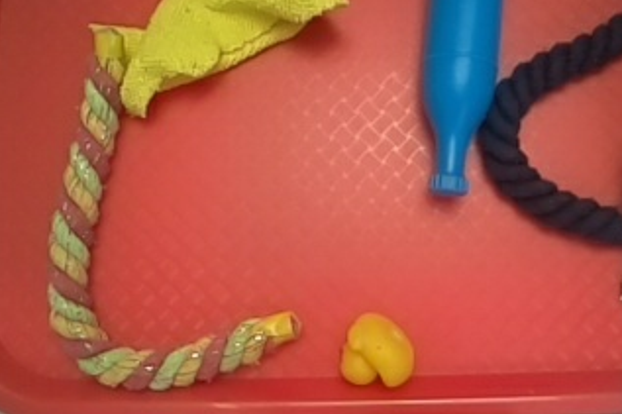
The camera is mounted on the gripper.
Input: Compared with the yellow duck, does the blue bottle seen at (460, 42) have more room between it and the photo's bottom edge?
Output: yes
Input: Ranking the objects by how close they appear to the image's bottom edge, closest first, does the blue bottle seen at (460, 42) rank above the yellow duck?
Output: no
